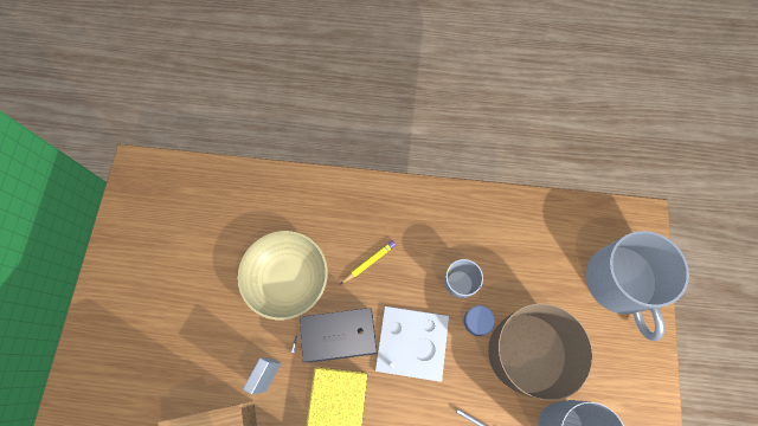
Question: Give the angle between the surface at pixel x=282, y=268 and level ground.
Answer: 0°.

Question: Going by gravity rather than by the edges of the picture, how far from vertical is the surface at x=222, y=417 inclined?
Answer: 90°.

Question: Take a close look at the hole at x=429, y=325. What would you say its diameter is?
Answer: 1.5 cm.

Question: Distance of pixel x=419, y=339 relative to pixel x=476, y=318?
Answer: 7.6 cm.

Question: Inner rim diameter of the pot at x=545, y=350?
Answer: 10.3 cm.

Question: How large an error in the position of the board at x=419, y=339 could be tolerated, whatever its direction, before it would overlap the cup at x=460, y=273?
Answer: 2.6 cm.

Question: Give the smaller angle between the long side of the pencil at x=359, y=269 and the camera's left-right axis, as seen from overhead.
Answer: 38°.

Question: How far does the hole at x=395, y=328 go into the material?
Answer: 0.4 cm.

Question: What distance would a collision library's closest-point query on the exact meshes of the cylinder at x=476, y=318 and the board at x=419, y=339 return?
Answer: 2.0 cm.

